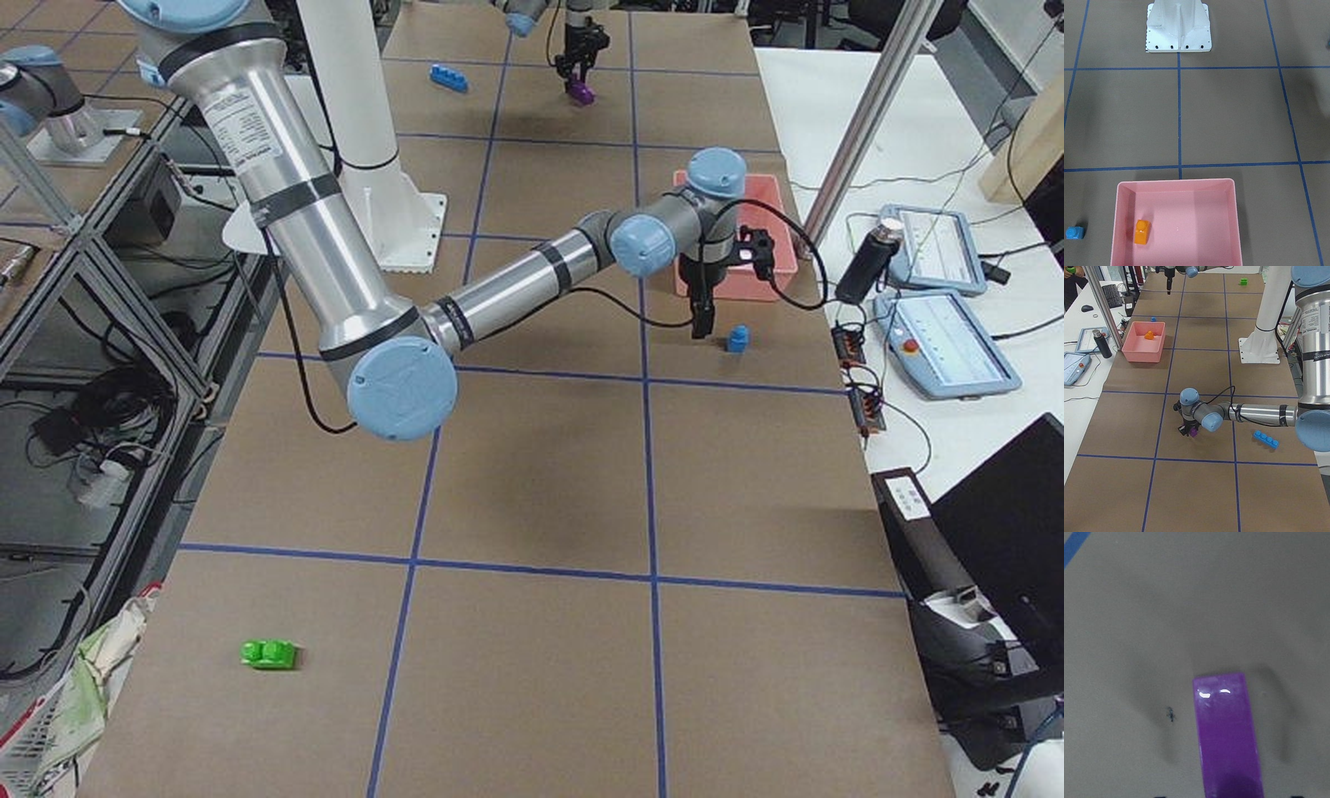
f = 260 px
Input: Out of the point at x=1065, y=667 and the point at x=1195, y=689, which is closer in? Reply in plain English.
Output: The point at x=1195, y=689.
Input: Say the depth of the table at x=1143, y=642. Reply in plain English.
Output: Approximately 17.5 cm.
Input: In this picture, how far from the camera is the point at x=1233, y=649? Reply in plain English.
Output: The camera is 17.1 cm from the point at x=1233, y=649.
Input: Checking: how far is the point at x=1159, y=612 from my camera right now? Reply in plain English.
Output: Estimated at 17.4 cm.
Input: Tell me how far it is between the table at x=1143, y=642 and the point at x=1065, y=667. Reply in plain English.
Output: I get 5.6 cm.
Input: Work out how far the point at x=1327, y=734 is from the camera's viewpoint. Reply in plain English.
Output: The depth is 16.9 cm.
Input: what depth is the point at x=1148, y=594 at
Reply in plain English.
Output: Estimated at 17.4 cm.
Input: What's the z-distance of the point at x=1155, y=625 from the camera? Reply in plain English.
Output: Depth: 17.4 cm.
